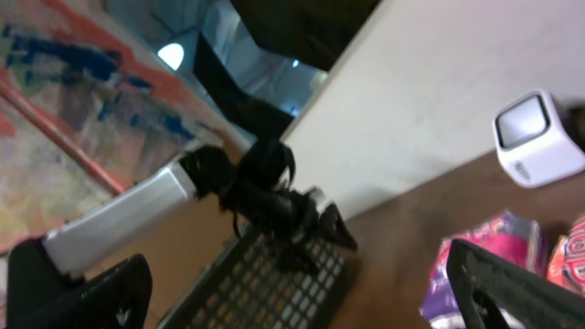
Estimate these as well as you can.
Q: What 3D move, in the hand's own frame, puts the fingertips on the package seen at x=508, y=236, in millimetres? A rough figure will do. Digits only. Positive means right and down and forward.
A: (+234, +132, +185)
